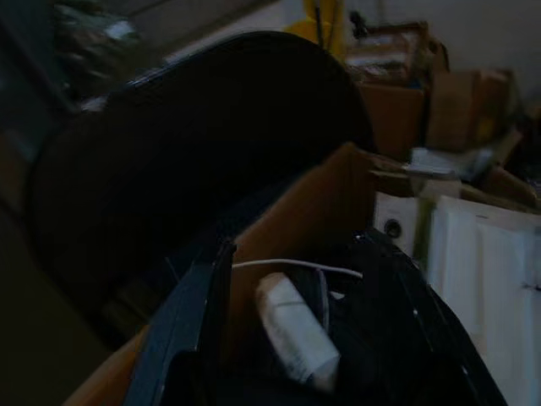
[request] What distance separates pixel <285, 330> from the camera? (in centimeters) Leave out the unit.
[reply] 35.2
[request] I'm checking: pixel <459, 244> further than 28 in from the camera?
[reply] No.
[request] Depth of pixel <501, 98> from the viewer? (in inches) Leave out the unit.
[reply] 36.0
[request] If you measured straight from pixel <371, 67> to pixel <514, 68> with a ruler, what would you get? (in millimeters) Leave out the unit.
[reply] 384
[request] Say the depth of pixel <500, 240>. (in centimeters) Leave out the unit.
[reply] 35.8
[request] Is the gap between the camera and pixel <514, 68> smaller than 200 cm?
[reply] Yes.
